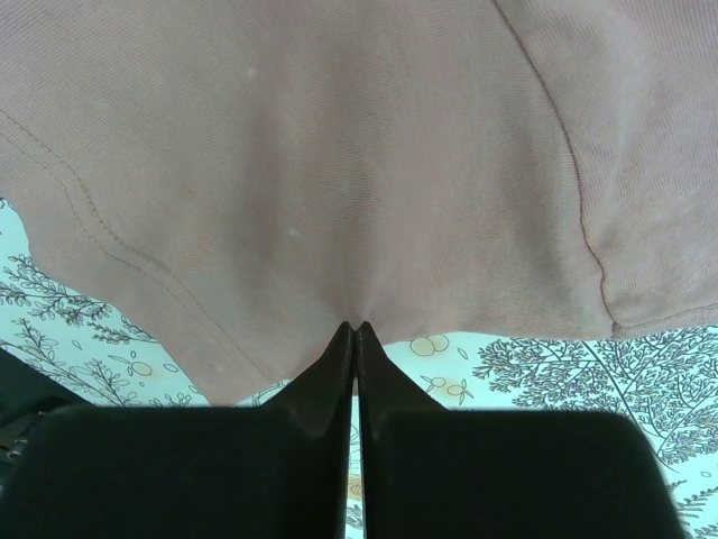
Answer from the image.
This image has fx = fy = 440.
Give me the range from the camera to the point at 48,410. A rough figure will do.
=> 216 mm.
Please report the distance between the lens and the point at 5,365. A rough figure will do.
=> 198 mm.
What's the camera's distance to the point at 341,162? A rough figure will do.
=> 126 mm.
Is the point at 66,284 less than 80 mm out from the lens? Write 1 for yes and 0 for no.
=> 0
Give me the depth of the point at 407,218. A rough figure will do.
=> 136 mm.
